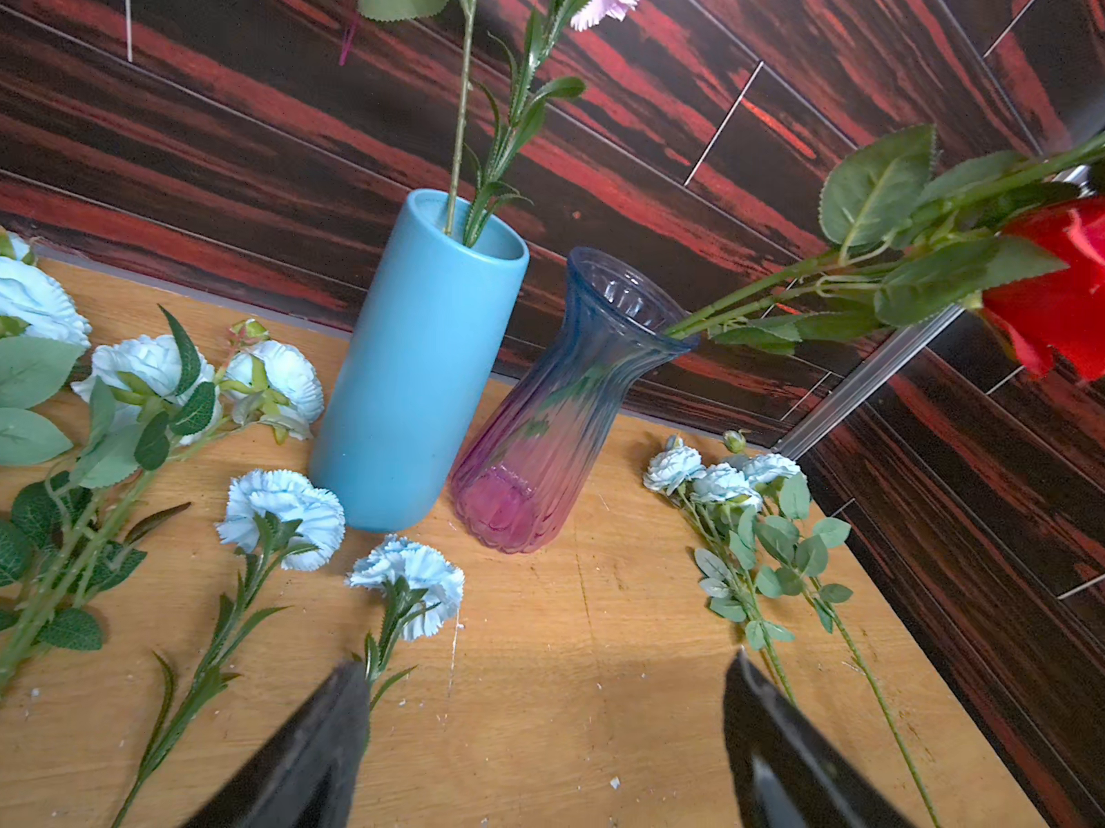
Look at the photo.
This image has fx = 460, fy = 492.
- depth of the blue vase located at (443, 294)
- approximately 24.1 cm
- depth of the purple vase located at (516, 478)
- approximately 34.7 cm
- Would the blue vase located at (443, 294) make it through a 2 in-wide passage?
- no
